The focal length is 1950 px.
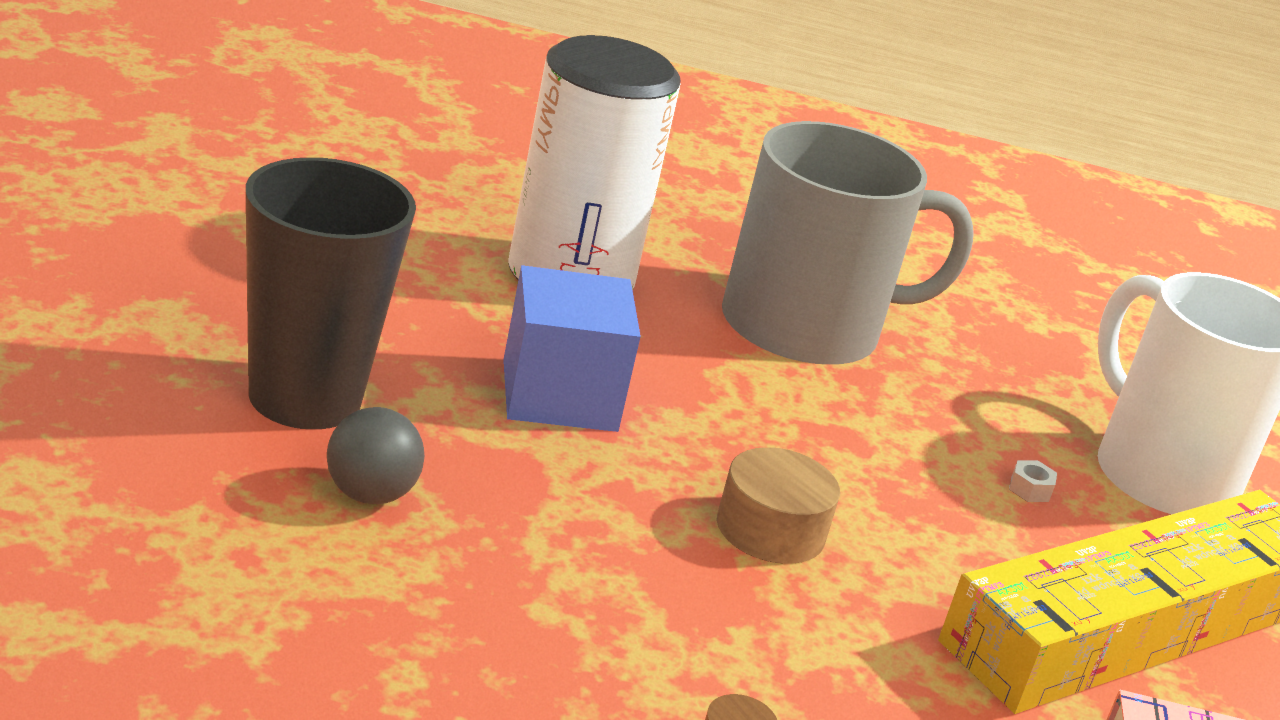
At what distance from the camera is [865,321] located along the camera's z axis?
3.188ft

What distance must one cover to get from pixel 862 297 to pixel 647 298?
112 millimetres

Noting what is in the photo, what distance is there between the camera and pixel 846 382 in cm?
96.5

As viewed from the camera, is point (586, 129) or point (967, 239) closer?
point (586, 129)

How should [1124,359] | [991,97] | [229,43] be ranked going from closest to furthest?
[1124,359] → [229,43] → [991,97]

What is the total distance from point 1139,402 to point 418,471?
0.347 m

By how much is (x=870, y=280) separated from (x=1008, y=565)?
20.9 centimetres

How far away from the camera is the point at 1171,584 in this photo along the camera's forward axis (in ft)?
2.637

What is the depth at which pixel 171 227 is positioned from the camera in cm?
96.3

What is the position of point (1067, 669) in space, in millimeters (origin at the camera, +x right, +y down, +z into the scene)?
(170, 123, 772)

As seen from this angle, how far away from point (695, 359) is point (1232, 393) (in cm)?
25.3

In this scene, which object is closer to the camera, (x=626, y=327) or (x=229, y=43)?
(x=626, y=327)

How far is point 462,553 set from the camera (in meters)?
0.787

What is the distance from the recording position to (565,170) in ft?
3.071

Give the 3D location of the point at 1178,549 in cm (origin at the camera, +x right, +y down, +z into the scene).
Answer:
(22.9, 8.1, 82.7)

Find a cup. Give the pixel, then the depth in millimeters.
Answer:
[319,284], 792 millimeters

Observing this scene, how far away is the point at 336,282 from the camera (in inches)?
31.23

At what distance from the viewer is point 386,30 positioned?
1227 mm
